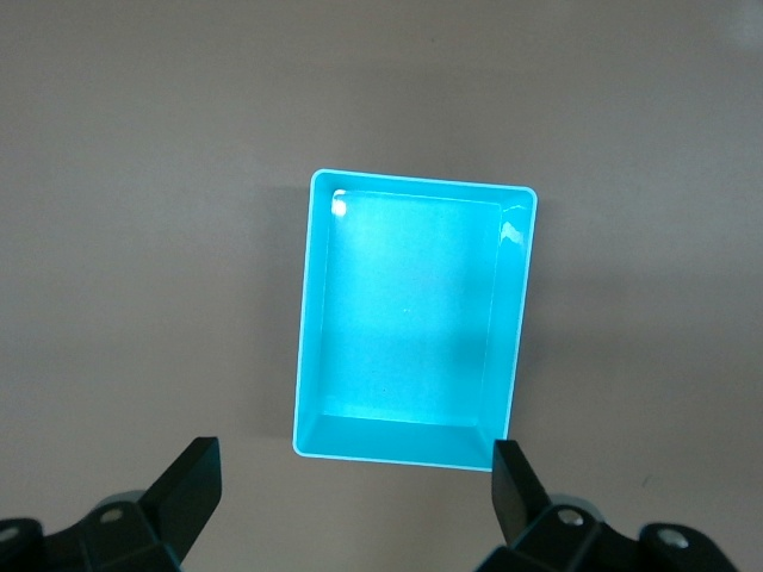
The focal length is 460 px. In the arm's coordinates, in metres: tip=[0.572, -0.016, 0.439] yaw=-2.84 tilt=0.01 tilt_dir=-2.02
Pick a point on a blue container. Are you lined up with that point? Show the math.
Blue container: pixel (417, 262)
Going straight down, the gripper lands at: (375, 311)
Error right in the picture ≈ 0.056 m
Error up in the picture ≈ 0.063 m
Picture right, in the arm's axes = (cos(yaw), sin(yaw)) = (cos(-2.84), sin(-2.84)) = (-0.955, -0.297)
Picture up, in the arm's axes = (-sin(yaw), cos(yaw)) = (0.297, -0.955)
Move = error right × picture right + error up × picture up = 0.056 × (-0.955, -0.297) + 0.063 × (0.297, -0.955) = (-0.035, -0.077) m
New position = tip + move = (0.572, -0.016) + (-0.035, -0.077) = (0.537, -0.093) m
Distance to move = √((-0.035)² + (-0.077)²) = 0.085 m
Lined up (within 0.02 m)? 0.085 ≥ 0.02, so no
